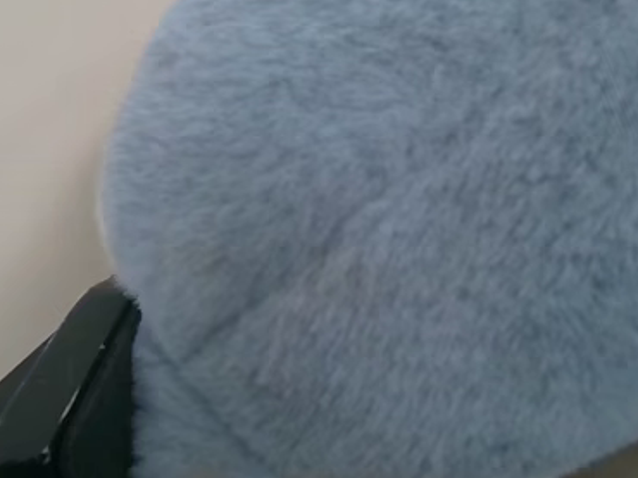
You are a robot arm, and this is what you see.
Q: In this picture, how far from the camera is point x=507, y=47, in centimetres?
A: 6.5 centimetres
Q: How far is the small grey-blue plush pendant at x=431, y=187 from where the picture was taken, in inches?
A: 2.5 inches
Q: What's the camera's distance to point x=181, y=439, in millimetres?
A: 75 millimetres
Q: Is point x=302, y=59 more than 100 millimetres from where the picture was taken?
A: no
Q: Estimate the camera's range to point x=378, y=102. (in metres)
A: 0.066 metres
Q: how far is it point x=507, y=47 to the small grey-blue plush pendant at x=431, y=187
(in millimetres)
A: 16 millimetres
